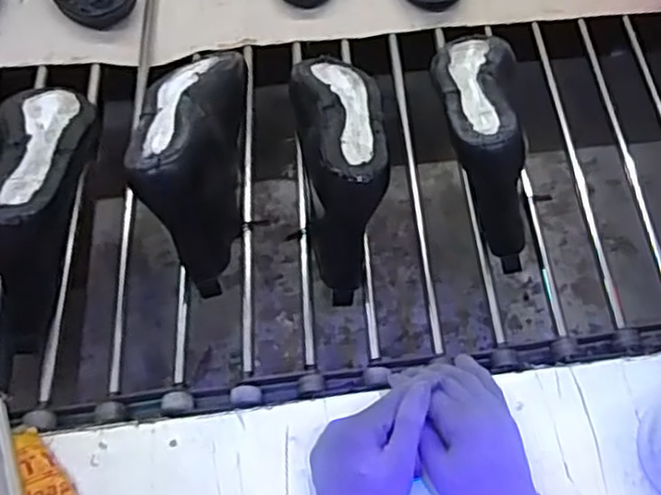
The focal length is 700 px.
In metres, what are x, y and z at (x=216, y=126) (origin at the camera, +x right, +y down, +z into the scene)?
(-0.103, -0.115, 0.677)

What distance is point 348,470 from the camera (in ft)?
1.629

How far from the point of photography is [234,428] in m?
0.578

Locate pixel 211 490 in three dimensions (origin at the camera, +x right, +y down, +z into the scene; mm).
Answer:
(-87, 186, 557)

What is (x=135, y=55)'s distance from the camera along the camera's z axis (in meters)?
0.847

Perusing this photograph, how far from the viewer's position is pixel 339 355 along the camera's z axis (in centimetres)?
81.6

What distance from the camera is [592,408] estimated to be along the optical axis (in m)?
0.560

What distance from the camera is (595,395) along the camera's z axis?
565 mm

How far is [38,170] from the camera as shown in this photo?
2.149 ft

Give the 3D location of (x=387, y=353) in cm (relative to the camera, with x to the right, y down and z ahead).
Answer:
(7.1, 12.2, 81.0)

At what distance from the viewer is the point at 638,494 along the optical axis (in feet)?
1.717

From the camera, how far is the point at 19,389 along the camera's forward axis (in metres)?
0.631

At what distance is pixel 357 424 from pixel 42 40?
639mm

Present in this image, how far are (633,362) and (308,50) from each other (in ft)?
1.683

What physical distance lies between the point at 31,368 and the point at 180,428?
159mm
